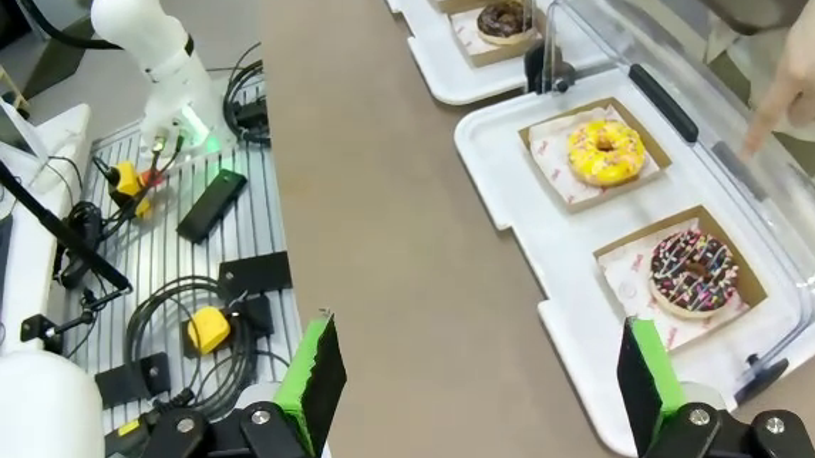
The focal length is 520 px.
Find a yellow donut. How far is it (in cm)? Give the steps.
Position in the image: (605, 147)
Endpoints: (569, 154), (645, 154)
Size in pixels = 645 - 569 = 76 px
Real size ≈ 9.0 cm
Depth = focal length · real size / size in pixels = 520 · 9.0 / 76 = 61.6 cm
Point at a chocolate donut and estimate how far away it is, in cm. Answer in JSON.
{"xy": [693, 266], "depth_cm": 48.5}
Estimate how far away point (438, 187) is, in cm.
62.9
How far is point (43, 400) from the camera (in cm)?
25.8
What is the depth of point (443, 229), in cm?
59.1
